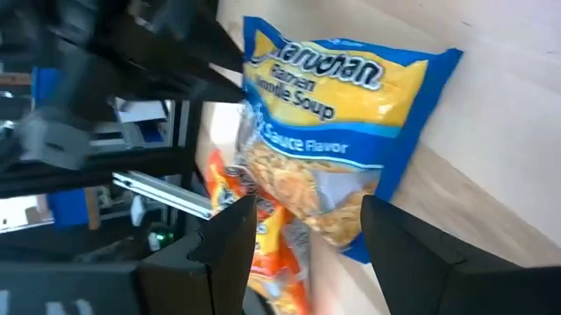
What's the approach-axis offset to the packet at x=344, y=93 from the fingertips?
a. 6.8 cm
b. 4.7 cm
b.
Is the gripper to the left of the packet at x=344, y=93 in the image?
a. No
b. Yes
b.
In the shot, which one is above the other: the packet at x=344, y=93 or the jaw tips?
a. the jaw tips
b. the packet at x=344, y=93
b.
